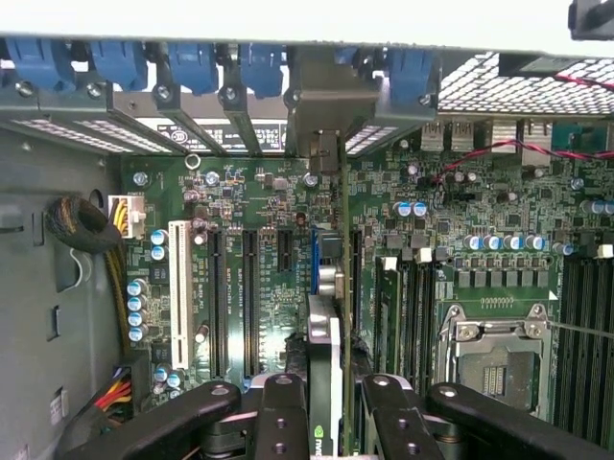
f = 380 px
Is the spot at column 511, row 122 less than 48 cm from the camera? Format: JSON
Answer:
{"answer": true}
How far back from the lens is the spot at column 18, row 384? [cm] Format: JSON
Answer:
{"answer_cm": 14.5}
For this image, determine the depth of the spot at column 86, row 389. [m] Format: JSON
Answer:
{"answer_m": 0.193}
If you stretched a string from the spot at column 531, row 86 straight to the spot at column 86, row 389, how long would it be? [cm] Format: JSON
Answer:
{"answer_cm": 25.2}
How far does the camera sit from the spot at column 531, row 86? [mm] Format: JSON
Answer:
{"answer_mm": 152}
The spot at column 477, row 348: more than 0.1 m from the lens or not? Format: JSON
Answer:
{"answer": true}
